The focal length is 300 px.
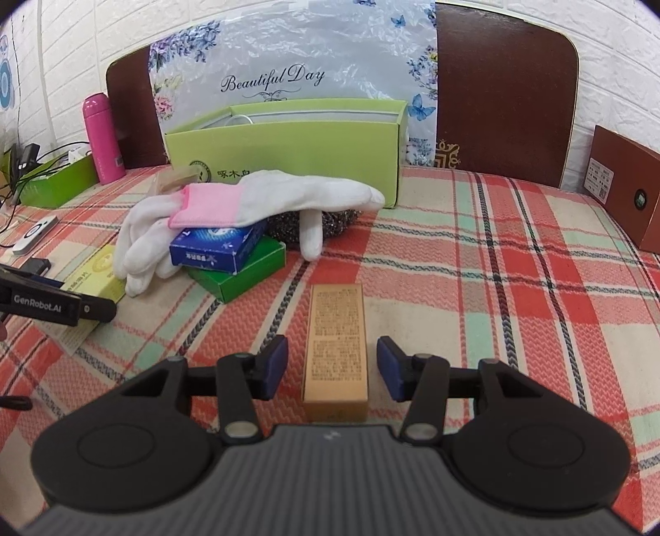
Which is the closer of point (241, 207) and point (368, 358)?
point (368, 358)

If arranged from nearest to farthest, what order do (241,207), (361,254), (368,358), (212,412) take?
(212,412), (368,358), (241,207), (361,254)

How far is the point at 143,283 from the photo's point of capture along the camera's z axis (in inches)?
8.47

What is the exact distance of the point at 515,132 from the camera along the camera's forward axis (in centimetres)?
34.5

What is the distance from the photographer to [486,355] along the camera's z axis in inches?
6.63

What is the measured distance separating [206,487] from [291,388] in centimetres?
12.5

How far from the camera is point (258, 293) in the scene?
0.722ft

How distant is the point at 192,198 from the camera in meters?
0.23

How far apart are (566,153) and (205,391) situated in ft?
1.66

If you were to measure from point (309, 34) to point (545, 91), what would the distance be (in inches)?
13.38

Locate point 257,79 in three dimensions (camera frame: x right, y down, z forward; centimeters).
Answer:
(-11.1, -28.5, 39.6)

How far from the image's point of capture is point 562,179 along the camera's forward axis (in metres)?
0.35

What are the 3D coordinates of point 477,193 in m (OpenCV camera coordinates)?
(0.173, -0.086, 0.326)

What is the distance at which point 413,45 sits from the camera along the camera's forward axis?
318mm

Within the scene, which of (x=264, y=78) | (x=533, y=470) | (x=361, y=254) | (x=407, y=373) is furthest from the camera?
(x=264, y=78)

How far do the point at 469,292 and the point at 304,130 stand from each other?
0.21 m

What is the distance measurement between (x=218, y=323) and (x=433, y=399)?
0.16 metres

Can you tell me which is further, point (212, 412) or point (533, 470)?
point (212, 412)

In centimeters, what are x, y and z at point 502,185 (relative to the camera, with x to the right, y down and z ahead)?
(21.9, -10.4, 33.8)

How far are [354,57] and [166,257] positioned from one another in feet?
1.14

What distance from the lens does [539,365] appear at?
155mm

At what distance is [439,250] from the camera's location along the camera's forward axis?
0.25 metres

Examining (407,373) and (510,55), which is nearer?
(407,373)
